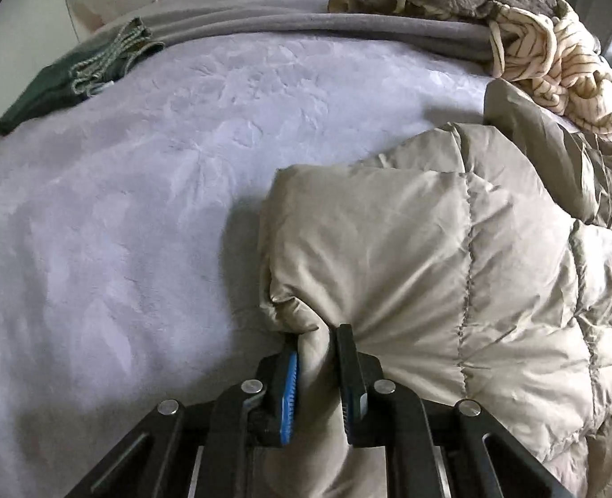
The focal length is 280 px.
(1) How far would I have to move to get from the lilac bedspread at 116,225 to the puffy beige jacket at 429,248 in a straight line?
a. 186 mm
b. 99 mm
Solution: a
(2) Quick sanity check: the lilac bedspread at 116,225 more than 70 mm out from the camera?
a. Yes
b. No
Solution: a
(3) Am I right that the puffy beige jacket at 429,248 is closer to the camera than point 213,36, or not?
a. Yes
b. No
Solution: a
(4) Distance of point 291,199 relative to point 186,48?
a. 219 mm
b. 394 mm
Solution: b
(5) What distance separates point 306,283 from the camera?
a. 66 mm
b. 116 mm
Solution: b
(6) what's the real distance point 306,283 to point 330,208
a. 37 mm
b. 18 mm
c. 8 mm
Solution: a
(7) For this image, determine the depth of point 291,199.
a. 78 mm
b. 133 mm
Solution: b
